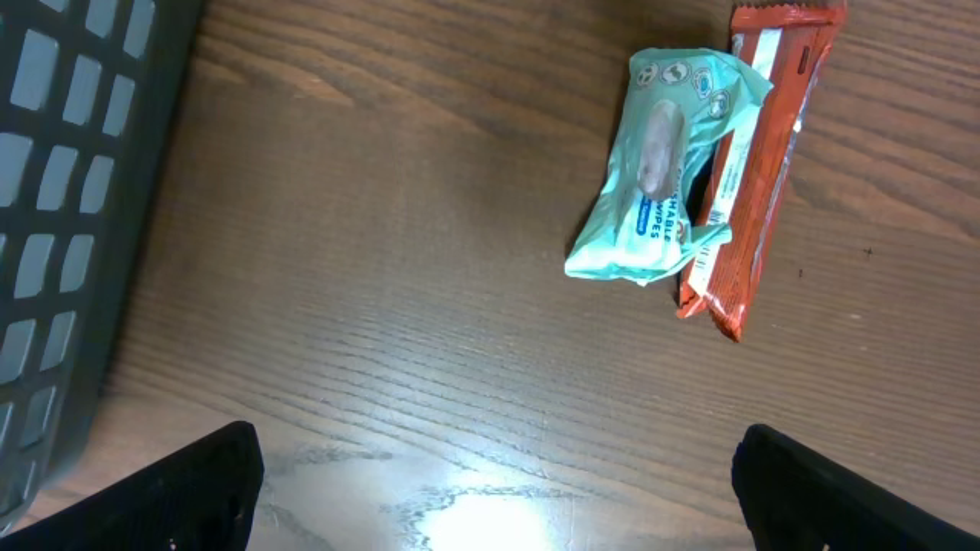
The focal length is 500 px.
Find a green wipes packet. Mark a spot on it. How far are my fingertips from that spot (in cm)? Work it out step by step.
Where the fingertips would meet: at (488, 452), depth ≈ 9.5 cm
Green wipes packet: at (695, 94), depth ≈ 22.3 cm
Ahead = object depth − fingertip depth = 22.3 − 9.5 = 12.8 cm
Right of the fingertips ≈ 9.2 cm
Down from the fingertips ≈ -11.6 cm
Total distance = √(ahead² + right² + down²) = √(12.8² + 9.2² + (-11.6)²) = 19.6 cm
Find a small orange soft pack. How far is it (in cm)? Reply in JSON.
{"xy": [784, 32], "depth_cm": 23.3}
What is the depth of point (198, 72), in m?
0.27
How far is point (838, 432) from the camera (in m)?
0.27
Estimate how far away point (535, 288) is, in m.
0.27
